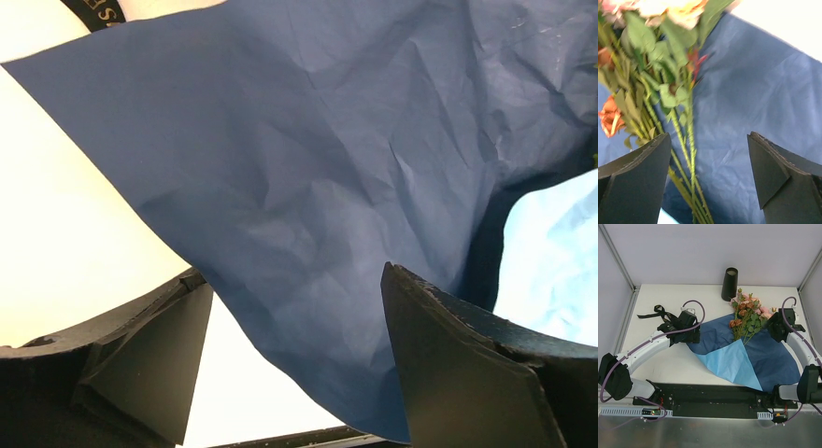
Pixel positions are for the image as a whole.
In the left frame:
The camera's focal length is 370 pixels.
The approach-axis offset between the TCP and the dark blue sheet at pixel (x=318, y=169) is 10.1 centimeters.
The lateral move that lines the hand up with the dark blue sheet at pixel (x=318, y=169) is 1.3 centimeters right.
